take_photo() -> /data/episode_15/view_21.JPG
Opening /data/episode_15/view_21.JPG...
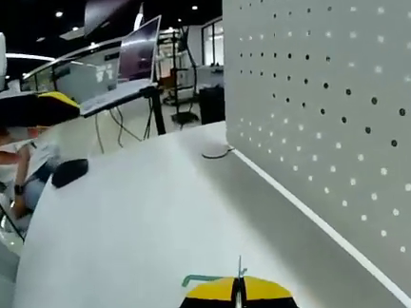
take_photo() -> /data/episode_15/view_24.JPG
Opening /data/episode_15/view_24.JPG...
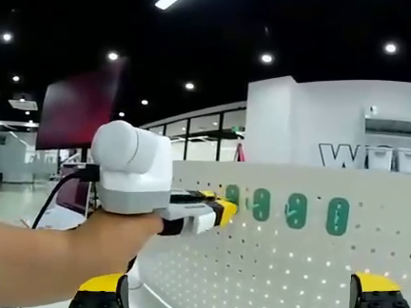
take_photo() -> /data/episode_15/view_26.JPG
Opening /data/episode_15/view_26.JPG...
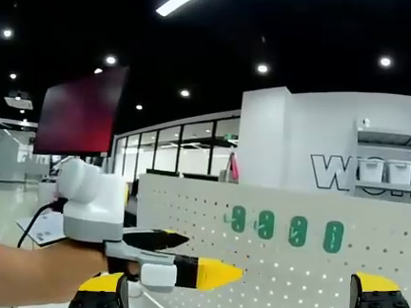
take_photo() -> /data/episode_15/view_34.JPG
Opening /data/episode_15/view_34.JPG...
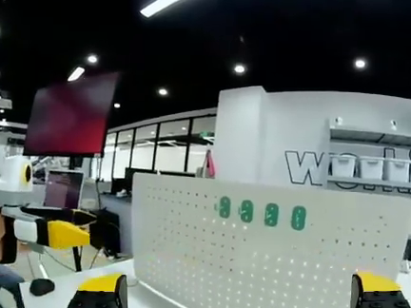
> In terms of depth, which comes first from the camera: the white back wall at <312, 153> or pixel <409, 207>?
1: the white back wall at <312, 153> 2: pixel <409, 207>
2
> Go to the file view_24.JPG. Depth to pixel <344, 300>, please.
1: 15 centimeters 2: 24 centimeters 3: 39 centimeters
1
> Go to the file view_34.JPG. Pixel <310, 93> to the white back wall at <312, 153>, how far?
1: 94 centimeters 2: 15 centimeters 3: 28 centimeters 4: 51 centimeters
1
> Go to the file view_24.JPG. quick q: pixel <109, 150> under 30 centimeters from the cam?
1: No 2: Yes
2
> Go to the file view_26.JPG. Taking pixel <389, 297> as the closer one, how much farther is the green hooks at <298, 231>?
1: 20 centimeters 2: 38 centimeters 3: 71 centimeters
1
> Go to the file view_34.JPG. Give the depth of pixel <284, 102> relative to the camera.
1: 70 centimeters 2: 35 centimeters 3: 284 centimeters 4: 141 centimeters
3
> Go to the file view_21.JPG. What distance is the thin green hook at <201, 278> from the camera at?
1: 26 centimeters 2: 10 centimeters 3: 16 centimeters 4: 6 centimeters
3
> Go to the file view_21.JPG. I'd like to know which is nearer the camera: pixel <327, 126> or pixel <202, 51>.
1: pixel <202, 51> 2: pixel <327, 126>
2
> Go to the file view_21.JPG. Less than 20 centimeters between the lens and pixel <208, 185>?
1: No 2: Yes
1
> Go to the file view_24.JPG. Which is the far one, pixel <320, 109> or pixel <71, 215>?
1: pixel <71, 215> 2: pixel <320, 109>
2
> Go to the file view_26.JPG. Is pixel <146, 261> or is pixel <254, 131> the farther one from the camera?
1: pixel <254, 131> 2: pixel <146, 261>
1
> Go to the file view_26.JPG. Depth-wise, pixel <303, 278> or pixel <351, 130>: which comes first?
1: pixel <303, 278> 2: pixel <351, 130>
1
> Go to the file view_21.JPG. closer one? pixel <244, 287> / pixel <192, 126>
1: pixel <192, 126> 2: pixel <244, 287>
2
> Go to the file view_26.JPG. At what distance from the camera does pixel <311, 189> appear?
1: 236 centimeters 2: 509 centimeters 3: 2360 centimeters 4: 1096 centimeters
1
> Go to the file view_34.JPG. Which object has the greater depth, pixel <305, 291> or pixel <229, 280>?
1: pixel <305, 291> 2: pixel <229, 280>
2
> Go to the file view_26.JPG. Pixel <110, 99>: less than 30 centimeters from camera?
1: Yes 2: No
2
